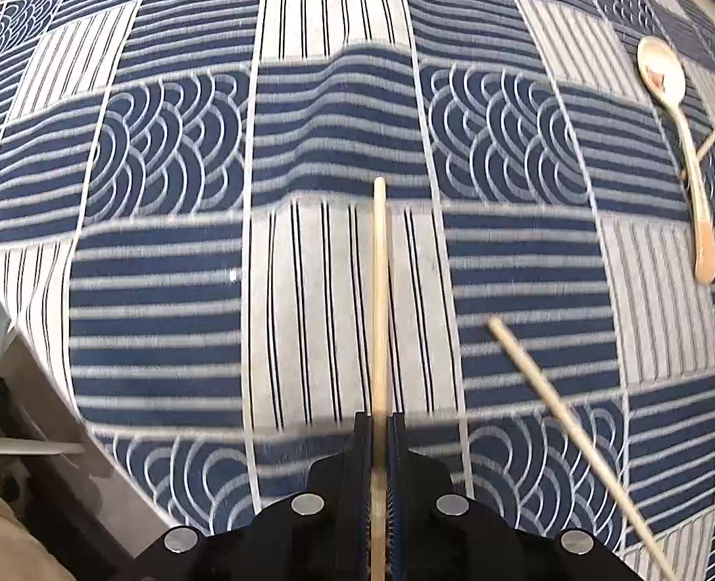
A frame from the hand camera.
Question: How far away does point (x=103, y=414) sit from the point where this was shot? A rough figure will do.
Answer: 11 cm

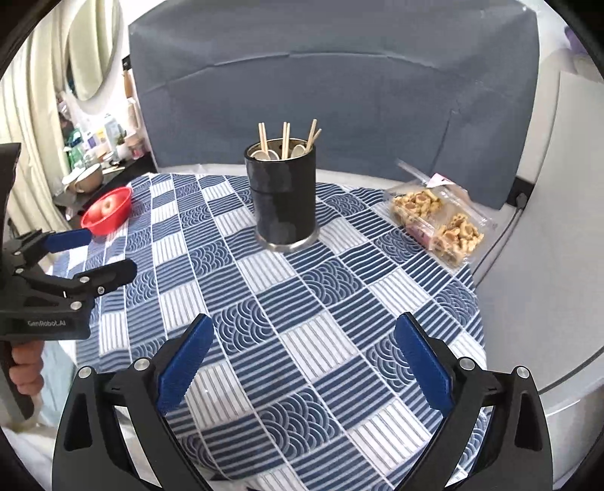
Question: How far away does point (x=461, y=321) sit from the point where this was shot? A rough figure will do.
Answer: 28 cm

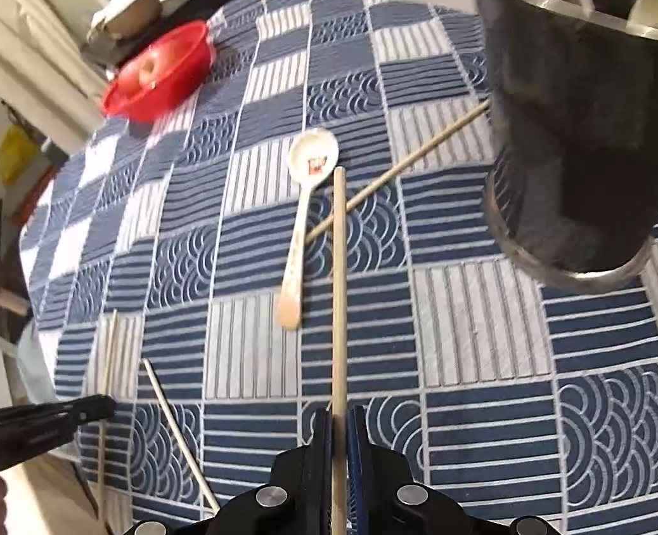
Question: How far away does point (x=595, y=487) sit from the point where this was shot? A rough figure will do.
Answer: 14 cm

